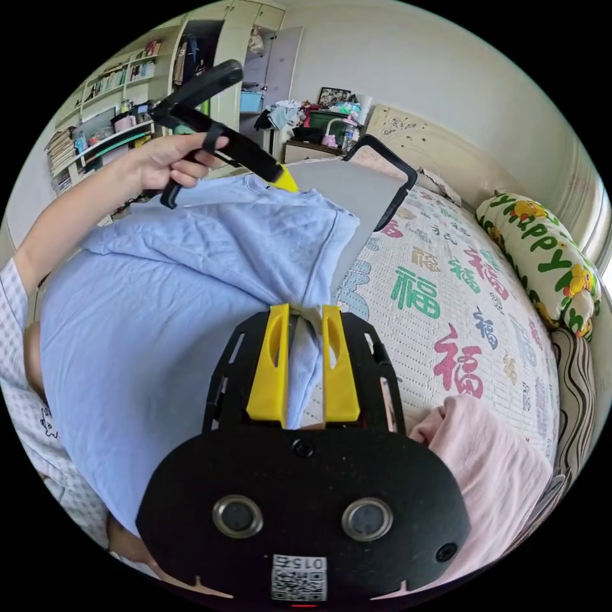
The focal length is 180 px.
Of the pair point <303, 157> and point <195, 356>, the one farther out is point <303, 157>.
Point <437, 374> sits 0.20 metres from the camera.
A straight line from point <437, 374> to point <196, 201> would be 0.62 metres long.
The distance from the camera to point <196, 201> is 0.36 metres.
